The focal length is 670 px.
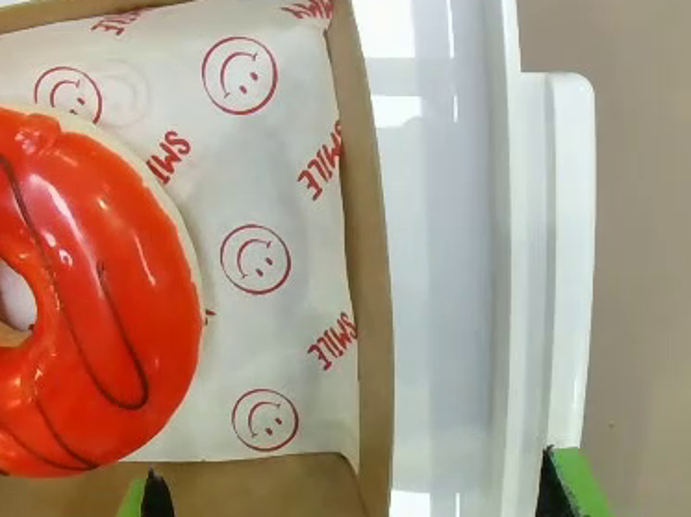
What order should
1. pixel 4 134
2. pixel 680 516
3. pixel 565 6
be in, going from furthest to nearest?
pixel 680 516 → pixel 565 6 → pixel 4 134

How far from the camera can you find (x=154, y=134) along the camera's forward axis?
154mm

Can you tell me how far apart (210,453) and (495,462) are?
7.9 centimetres

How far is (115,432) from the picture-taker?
143mm

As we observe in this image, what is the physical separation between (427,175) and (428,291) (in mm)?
30

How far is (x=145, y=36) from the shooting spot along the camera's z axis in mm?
147

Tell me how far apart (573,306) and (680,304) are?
5.1cm

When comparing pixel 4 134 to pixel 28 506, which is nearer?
pixel 4 134

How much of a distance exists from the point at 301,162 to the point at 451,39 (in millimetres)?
48

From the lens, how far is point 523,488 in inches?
6.82

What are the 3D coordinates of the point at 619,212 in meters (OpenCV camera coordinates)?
(0.076, -0.013, 0.175)

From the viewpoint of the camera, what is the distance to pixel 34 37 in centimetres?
14.3

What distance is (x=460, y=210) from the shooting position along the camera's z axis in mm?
168

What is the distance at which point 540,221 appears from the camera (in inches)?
6.20

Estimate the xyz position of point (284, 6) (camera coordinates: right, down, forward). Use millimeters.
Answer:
(-13, -59, 148)

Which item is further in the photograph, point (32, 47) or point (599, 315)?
point (599, 315)

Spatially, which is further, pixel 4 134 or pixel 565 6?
pixel 565 6

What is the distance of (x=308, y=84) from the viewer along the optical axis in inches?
6.06

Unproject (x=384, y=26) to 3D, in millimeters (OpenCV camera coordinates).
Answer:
(10, -56, 157)

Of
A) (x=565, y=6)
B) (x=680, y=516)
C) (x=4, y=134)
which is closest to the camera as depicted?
(x=4, y=134)

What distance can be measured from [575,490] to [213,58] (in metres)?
0.12

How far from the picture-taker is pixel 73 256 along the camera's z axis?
0.433 feet

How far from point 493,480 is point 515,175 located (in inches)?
3.37
